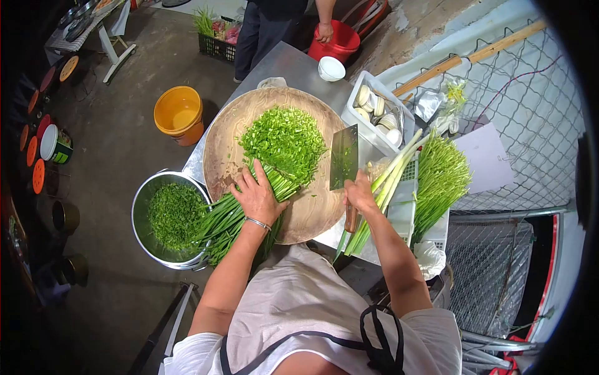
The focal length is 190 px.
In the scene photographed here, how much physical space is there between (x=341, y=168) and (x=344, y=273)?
105.1 cm

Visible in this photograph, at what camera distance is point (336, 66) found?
0.685 metres

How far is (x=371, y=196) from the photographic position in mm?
433

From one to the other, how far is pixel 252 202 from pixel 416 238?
32.51 inches

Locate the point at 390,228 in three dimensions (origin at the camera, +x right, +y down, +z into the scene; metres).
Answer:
(0.206, 0.099, 0.380)

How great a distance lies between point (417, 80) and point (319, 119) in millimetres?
576

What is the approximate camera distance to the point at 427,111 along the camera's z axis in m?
0.733

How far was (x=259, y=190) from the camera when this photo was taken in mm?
428

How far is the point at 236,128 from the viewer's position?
1.634 ft

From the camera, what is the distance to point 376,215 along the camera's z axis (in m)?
0.393

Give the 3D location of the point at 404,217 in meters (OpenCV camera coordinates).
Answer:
(0.414, 0.131, 0.653)

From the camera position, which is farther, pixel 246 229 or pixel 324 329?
pixel 246 229

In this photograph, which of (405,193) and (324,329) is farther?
(405,193)

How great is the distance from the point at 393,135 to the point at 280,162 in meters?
0.499

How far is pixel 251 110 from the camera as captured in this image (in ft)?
1.689

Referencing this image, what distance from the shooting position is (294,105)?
56.1 cm

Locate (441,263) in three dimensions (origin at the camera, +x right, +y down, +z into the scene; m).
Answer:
(0.642, 0.354, 0.622)

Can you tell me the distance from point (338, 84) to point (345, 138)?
14.79 inches

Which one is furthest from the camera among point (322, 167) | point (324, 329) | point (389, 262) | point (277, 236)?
point (322, 167)

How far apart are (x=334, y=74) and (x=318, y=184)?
18.64 inches

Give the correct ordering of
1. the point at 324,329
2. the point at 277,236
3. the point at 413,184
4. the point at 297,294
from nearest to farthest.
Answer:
the point at 324,329, the point at 297,294, the point at 277,236, the point at 413,184

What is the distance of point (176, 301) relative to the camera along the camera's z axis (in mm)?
839
